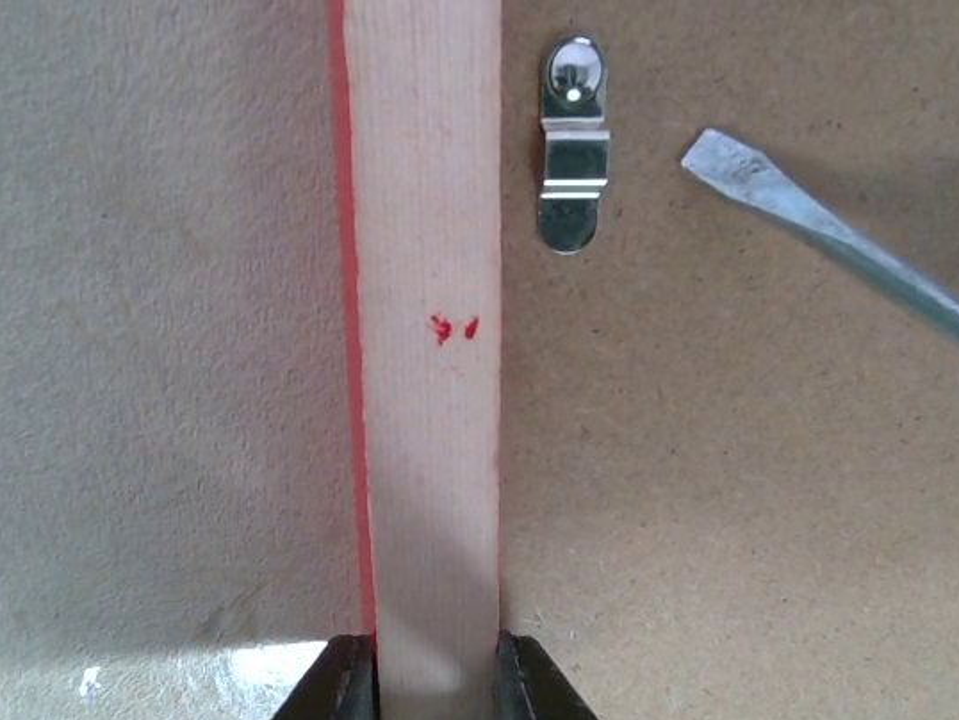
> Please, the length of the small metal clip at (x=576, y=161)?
2.4 centimetres
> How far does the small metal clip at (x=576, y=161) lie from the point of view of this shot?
8.1 centimetres
